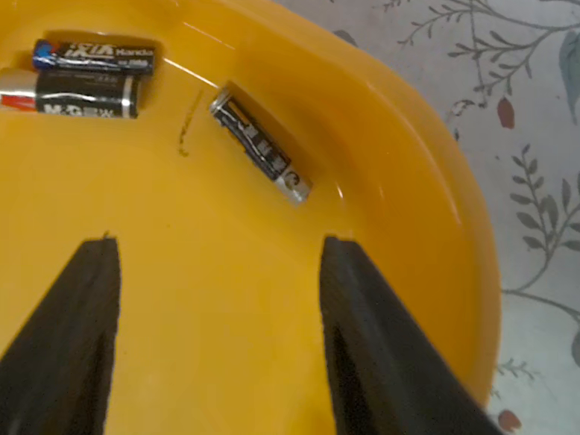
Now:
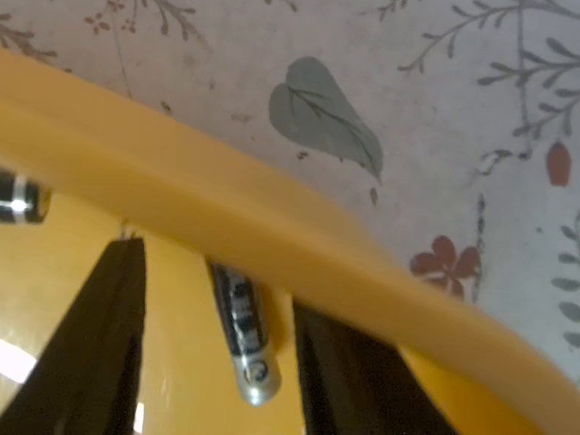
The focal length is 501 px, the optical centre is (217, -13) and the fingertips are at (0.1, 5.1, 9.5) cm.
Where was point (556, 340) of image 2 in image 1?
[518, 241]
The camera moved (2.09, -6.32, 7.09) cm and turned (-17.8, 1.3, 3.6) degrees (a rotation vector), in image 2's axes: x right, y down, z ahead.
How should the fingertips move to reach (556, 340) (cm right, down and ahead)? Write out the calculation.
Match in image 1: (518, 241)
Lens distortion: small
Corrected for the turn = (518, 241) rotated by (17.8, -1.3, -3.6) degrees = (485, 49)
Parallax in y = 49 - 340 = -291 px
Pixels from centre = 49 - (-13) = 62 px
Depth = (focal length * move down - pixels from centre * move ahead) / parallax = (501 * (-6.32) - 62 * 7.09) / (-291) = (-3166.32 - 439.58) / (-291) = -3605.9 / (-291) = 12.4 cm
Right of the camera ~ 8.4 cm
Down from the camera ~ 8.2 cm
Offset = (right, down, depth) - fingertips = (8.4, 8.2, 12.4) - (0.1, 5.1, 9.5) = (8.3, 3.1, 2.9) cm
Is that point where the fingertips would close? no
